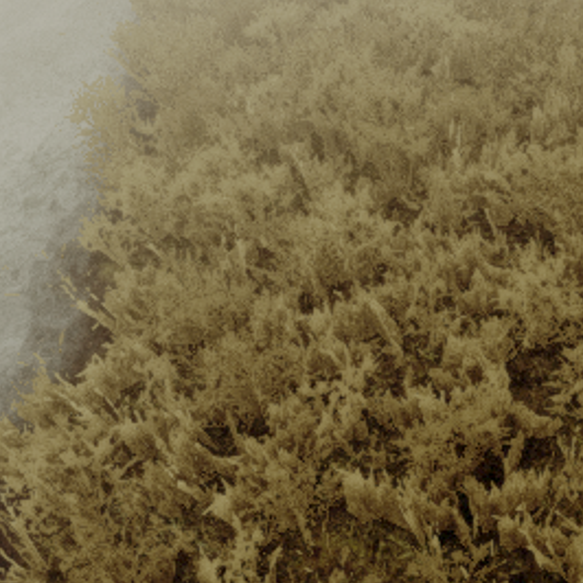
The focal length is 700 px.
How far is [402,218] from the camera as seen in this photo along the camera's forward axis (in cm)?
500

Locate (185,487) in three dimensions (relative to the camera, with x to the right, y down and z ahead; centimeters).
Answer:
(-53, 97, 360)

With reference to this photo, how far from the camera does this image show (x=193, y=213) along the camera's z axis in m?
5.15

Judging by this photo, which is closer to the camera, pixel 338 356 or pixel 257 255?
pixel 338 356

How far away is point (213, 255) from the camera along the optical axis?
506cm

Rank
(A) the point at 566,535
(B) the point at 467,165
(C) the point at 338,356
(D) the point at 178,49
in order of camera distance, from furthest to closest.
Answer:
1. (D) the point at 178,49
2. (B) the point at 467,165
3. (C) the point at 338,356
4. (A) the point at 566,535

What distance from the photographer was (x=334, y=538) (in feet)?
11.4

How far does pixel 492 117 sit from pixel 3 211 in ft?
15.4

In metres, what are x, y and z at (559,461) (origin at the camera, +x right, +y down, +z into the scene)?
(1.28, 0.80, 3.45)

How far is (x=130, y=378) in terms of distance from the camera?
449cm

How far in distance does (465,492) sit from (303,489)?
0.77m

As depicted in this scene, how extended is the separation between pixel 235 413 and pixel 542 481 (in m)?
1.70

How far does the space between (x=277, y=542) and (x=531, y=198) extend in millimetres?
2364

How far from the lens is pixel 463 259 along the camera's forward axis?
167 inches

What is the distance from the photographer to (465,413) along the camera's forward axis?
10.2ft

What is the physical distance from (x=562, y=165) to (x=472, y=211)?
757mm

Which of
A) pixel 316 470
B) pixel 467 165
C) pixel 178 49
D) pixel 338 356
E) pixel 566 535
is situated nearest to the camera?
pixel 566 535

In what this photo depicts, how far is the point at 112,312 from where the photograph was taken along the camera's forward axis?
4.61 meters

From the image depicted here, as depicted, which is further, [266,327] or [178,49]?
[178,49]

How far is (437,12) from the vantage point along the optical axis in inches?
241

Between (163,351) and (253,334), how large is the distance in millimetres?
777

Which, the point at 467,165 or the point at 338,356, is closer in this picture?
the point at 338,356

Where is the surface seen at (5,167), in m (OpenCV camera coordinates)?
(-3.10, -1.36, 7.49)
